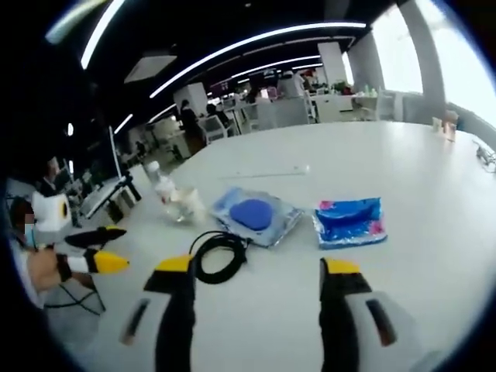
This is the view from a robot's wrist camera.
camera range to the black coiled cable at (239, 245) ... 11.1 inches
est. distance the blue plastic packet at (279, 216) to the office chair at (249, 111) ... 99.7 inches
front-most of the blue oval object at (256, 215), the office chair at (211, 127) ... The blue oval object
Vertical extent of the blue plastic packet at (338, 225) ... 1.5 inches
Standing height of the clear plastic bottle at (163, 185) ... 6.7 inches
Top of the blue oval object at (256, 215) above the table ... 0.6 inches
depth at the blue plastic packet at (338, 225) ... 9.9 inches
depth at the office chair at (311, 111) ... 100.5 inches
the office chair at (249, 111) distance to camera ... 97.6 inches
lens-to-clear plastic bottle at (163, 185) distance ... 14.3 inches
